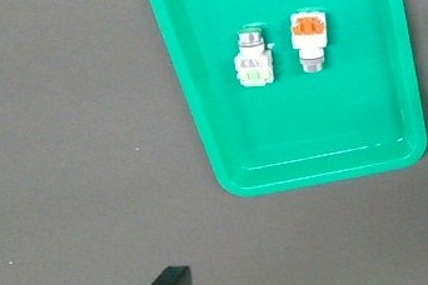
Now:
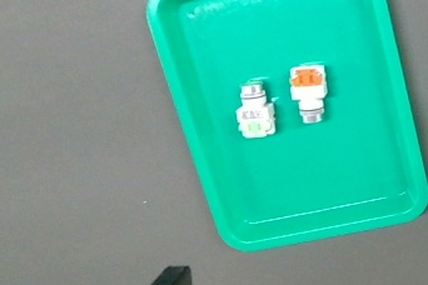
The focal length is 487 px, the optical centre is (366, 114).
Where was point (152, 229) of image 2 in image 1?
[146, 175]
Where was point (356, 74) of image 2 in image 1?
[357, 21]
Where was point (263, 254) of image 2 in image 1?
[261, 198]
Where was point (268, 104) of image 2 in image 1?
[266, 51]
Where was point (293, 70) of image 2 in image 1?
[294, 18]
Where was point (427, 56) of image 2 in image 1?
out of view
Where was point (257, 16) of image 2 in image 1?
out of view
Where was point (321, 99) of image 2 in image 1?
[322, 48]
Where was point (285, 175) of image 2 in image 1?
[284, 122]
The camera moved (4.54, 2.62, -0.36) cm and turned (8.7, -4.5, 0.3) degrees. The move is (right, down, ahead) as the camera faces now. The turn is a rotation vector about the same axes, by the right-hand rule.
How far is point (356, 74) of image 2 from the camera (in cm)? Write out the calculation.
In image 1: (357, 21)
Lens distortion: small
Corrected for the turn = (357, 21) rotated by (-8.7, 4.5, -0.3) degrees = (395, 96)
Shift in x = 395 - 356 = 39 px
Pixels from centre = 395 - 366 = 29 px
Depth = (focal length × move right - pixels from centre × move ahead) / shift = (487 × 4.54 - 29 × (-0.36)) / 39 = (2210.98 - (-10.44)) / 39 = 2221.42 / 39 = 57.0 cm
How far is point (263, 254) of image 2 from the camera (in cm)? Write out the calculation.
In image 1: (261, 198)
Lens distortion: small
Corrected for the turn = (261, 198) rotated by (-8.7, 4.5, -0.3) degrees = (298, 276)
Shift in x = 298 - 263 = 35 px
Pixels from centre = 298 - 366 = -68 px
Depth = (focal length × move right - pixels from centre × move ahead) / shift = (487 × 4.54 - (-68) × (-0.36)) / 35 = (2210.98 - 24.48) / 35 = 2186.5 / 35 = 62.5 cm
